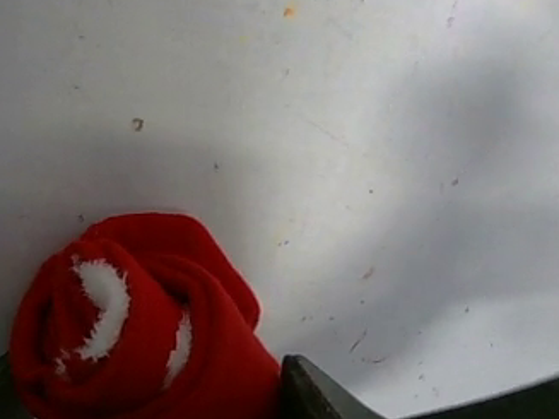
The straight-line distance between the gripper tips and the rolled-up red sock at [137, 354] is 0.032m.
